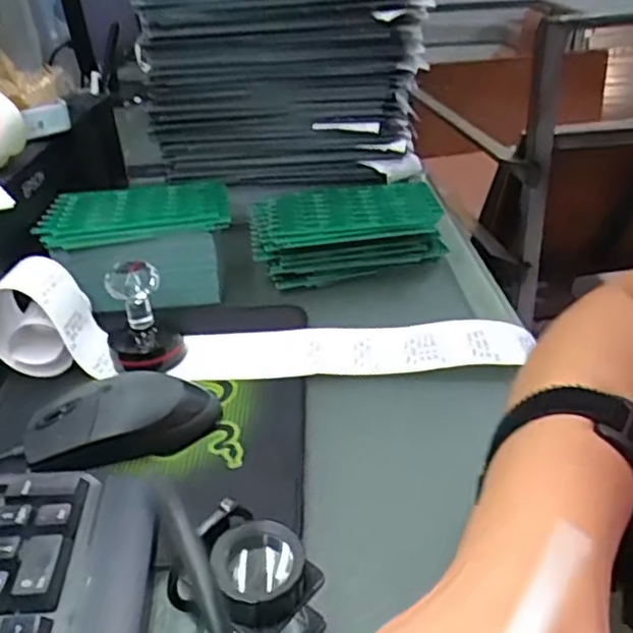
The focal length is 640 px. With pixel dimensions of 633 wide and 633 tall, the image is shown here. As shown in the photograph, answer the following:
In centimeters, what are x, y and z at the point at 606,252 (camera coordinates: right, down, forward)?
(67.8, -14.9, 150.9)

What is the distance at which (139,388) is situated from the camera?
0.388 m

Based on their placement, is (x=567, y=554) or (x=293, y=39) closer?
(x=567, y=554)

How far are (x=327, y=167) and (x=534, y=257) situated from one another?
2.367 ft

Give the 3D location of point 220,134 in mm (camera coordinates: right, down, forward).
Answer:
(-94, -178, 632)

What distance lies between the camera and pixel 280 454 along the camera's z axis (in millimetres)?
380

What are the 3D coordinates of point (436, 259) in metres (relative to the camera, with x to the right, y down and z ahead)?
(0.107, -0.051, 0.577)

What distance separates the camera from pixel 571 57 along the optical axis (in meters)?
1.846

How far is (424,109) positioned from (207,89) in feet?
3.122

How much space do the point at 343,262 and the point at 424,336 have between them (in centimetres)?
11.9

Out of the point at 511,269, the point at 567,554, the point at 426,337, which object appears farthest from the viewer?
the point at 511,269

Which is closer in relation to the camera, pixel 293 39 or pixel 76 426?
pixel 76 426

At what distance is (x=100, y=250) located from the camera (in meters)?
0.511

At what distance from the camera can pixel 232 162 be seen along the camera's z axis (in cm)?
64.1

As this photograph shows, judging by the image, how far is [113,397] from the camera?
37.8cm

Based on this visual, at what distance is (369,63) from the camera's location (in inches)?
23.39

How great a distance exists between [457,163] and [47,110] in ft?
4.967

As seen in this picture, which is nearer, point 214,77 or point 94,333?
point 94,333

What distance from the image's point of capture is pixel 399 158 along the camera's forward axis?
635 millimetres

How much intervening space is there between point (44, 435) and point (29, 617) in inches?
5.16

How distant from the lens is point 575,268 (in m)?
1.486

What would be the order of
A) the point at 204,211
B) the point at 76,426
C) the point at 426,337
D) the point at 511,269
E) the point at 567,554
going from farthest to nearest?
1. the point at 511,269
2. the point at 204,211
3. the point at 426,337
4. the point at 76,426
5. the point at 567,554

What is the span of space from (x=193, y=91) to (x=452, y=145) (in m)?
1.260
